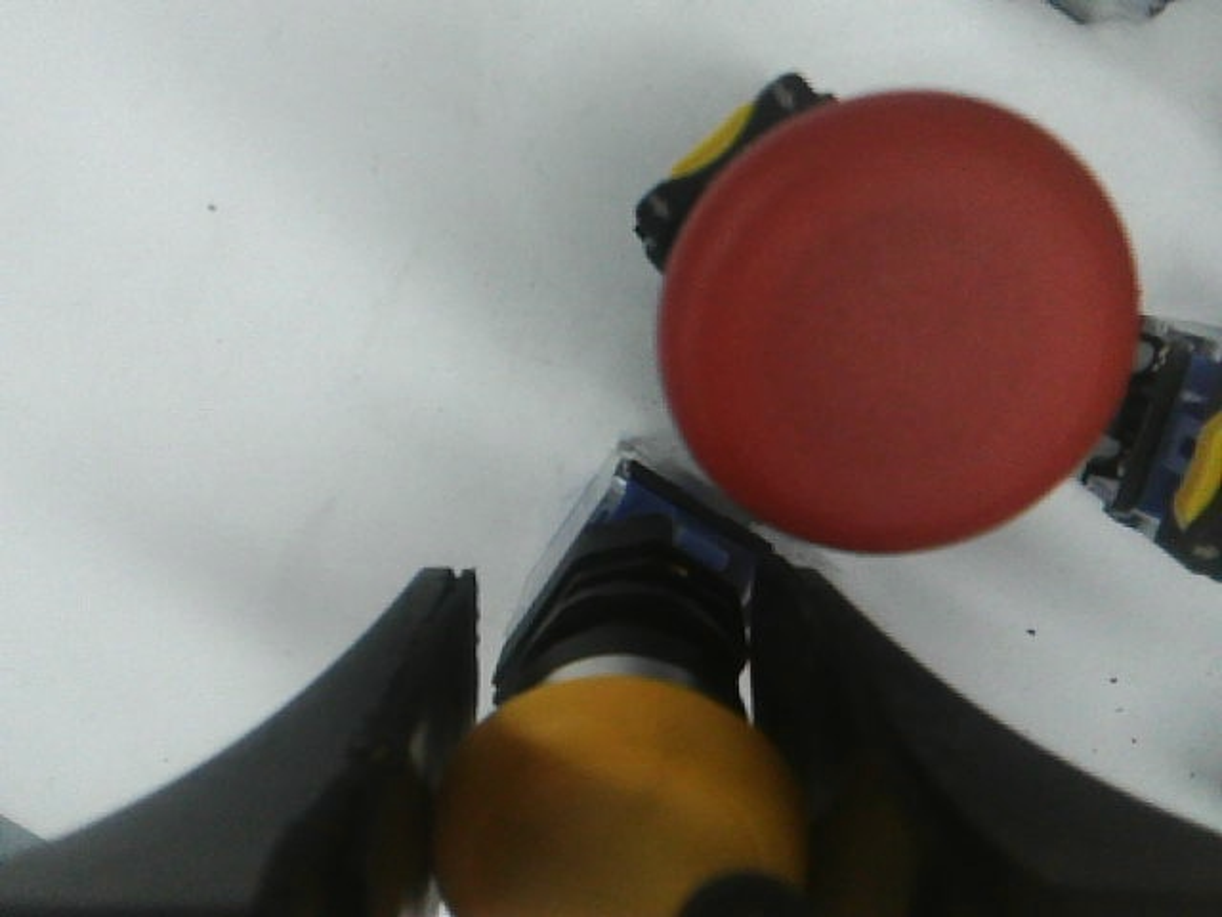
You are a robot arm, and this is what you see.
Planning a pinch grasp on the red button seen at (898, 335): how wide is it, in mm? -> Something like 37 millimeters.
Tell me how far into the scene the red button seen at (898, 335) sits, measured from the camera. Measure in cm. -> Around 7.5 centimeters.
